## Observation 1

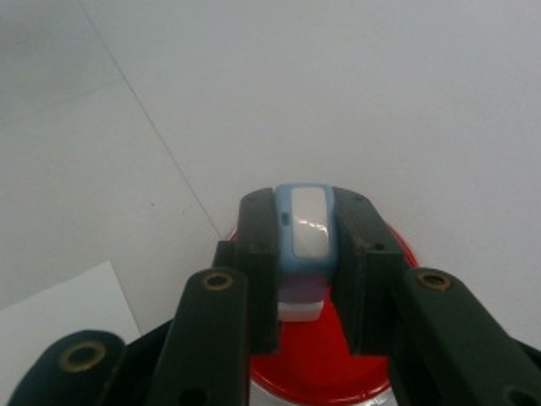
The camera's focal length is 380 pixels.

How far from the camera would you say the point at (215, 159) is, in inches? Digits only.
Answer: 7.2
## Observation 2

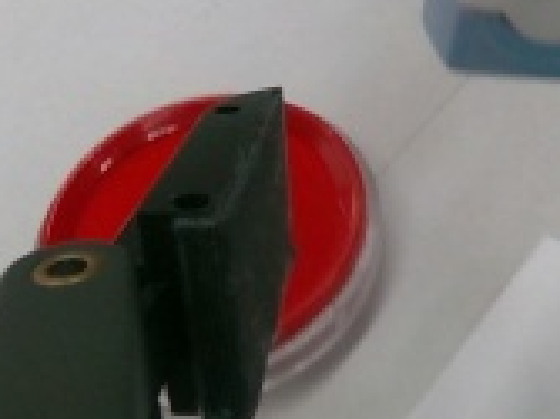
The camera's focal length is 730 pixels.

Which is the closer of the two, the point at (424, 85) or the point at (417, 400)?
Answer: point at (417, 400)
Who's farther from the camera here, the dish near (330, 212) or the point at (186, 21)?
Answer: point at (186, 21)
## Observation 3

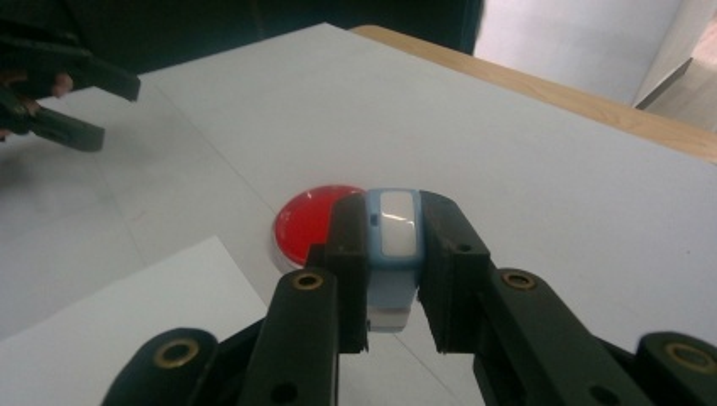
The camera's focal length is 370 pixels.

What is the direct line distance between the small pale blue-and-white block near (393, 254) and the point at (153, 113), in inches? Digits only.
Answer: 16.0
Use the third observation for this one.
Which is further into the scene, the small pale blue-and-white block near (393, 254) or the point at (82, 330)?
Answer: point at (82, 330)
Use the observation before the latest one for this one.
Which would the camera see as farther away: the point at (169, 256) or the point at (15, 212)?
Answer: point at (15, 212)
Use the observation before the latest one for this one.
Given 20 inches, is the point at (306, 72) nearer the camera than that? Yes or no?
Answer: yes
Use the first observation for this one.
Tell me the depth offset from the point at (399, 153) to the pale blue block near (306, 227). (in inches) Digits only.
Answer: -3.8
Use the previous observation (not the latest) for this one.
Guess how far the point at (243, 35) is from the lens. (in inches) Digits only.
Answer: 9.1
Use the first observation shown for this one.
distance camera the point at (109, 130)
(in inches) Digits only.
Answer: 7.5
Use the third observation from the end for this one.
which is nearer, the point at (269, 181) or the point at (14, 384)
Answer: point at (14, 384)
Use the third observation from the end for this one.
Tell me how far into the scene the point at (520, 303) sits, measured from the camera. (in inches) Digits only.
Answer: 5.9
